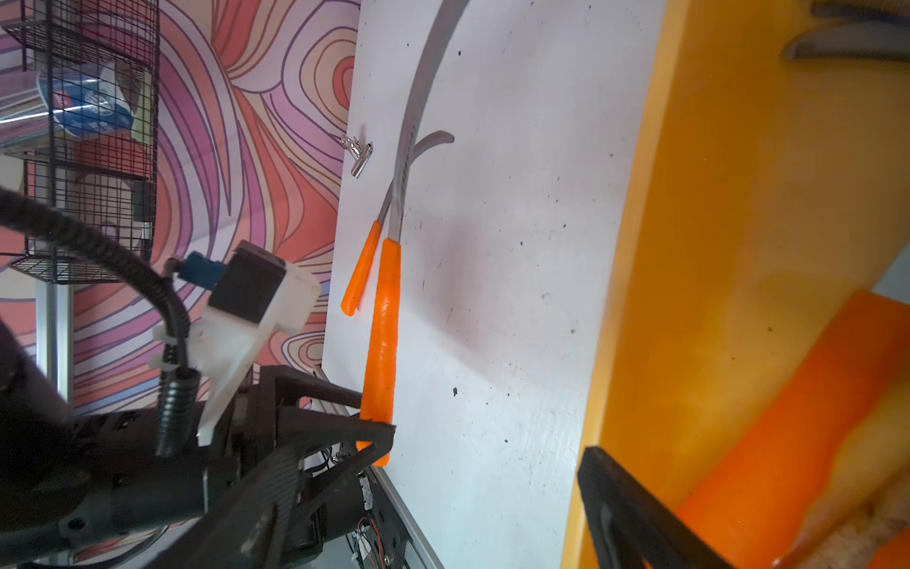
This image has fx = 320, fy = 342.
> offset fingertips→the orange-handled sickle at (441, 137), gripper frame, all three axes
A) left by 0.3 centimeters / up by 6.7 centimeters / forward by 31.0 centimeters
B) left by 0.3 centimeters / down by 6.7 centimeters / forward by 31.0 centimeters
A)
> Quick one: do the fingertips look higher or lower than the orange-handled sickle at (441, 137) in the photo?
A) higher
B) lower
B)
